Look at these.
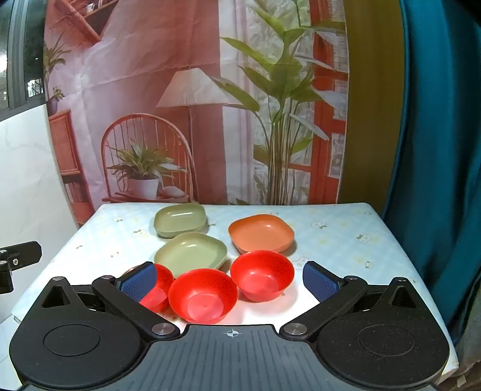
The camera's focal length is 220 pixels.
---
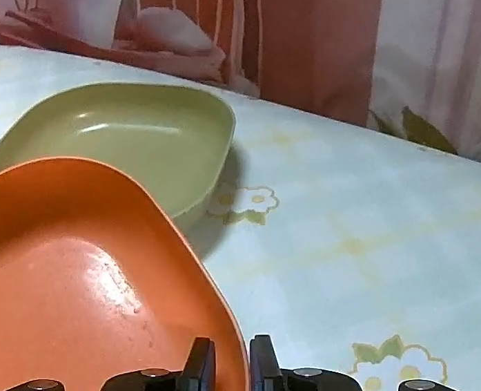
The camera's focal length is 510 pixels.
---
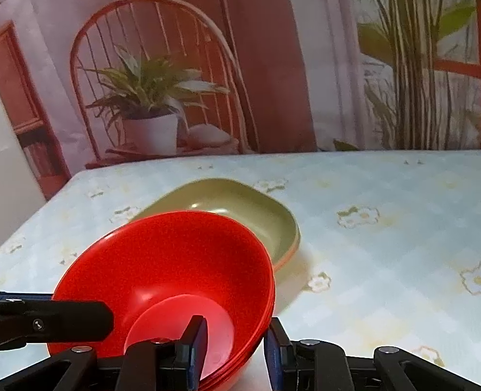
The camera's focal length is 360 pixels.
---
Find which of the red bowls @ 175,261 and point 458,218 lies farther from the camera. Point 458,218.
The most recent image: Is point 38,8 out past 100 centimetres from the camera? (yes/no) No
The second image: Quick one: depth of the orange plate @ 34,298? About 17.4 centimetres.
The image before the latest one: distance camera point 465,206 Depth: 29.9 centimetres.
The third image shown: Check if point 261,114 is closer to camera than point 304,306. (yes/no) No
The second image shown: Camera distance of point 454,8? That's 34.4 centimetres.
